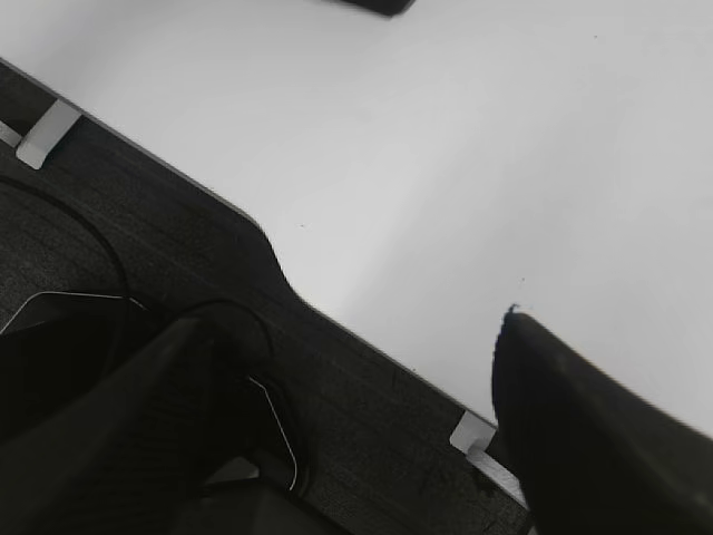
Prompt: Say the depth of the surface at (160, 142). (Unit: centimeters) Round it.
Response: Maybe 32 cm.

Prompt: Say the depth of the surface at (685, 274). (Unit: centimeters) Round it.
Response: Maybe 29 cm.

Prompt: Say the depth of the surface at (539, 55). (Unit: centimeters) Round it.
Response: Maybe 32 cm.

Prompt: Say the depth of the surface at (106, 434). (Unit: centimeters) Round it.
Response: Maybe 8 cm.

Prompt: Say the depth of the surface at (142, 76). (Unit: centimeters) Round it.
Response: Maybe 33 cm.

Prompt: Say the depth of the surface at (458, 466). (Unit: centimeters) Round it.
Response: Maybe 90 cm.

